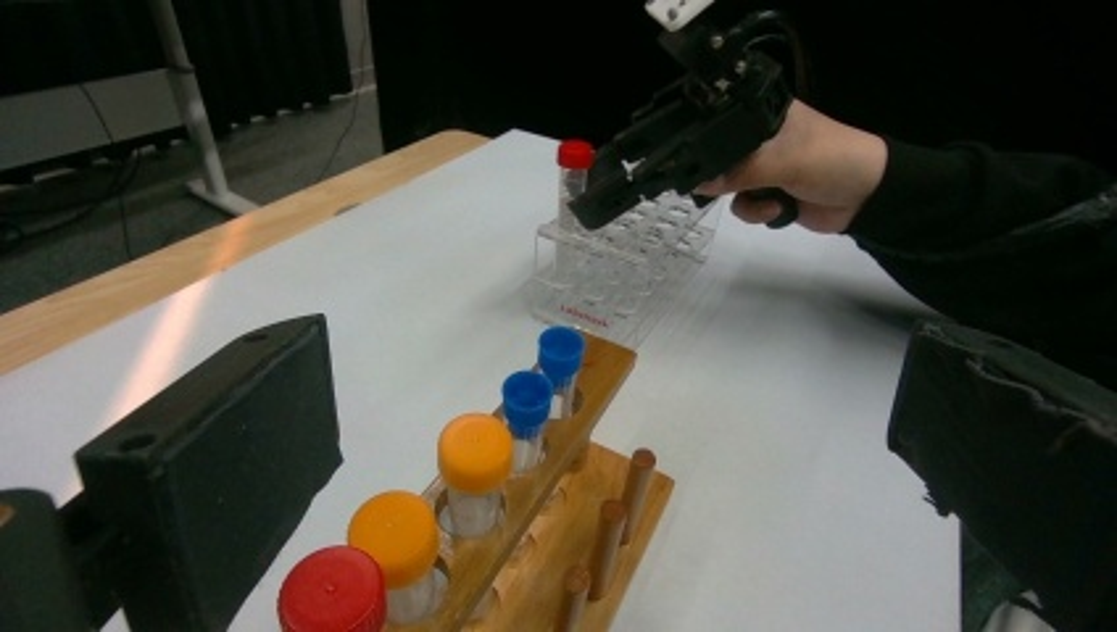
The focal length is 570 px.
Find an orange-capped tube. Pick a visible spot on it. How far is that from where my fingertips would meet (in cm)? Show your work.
Where the fingertips would meet: at (607, 354), depth ≈ 11.4 cm
Orange-capped tube: at (475, 441), depth ≈ 15.9 cm
Ahead = object depth - fingertip depth = 15.9 - 11.4 = 4.5 cm
Right of the fingertips ≈ -3.3 cm
Down from the fingertips ≈ 2.7 cm
Distance = sqrt(ahead^2 + right^2 + down^2) = sqrt(4.5^2 + (-3.3)^2 + 2.7^2) = 6.2 cm
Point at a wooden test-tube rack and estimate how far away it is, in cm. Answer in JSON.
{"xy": [528, 567], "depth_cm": 24.7}
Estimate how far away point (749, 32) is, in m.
0.30
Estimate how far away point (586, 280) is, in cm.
39.0
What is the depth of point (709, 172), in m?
0.32
